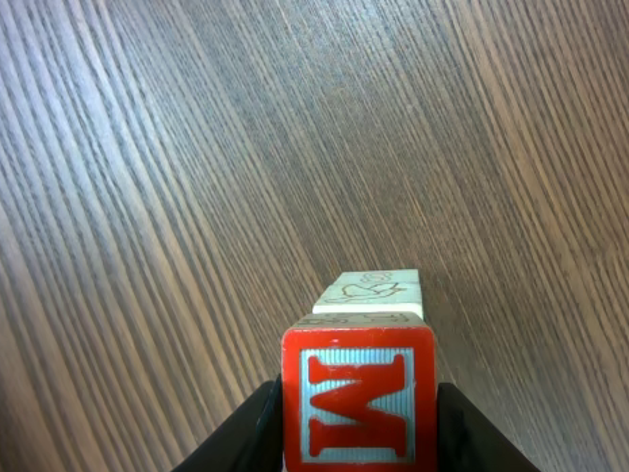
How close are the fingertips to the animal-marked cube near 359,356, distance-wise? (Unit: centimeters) It measures 1.5 centimeters.
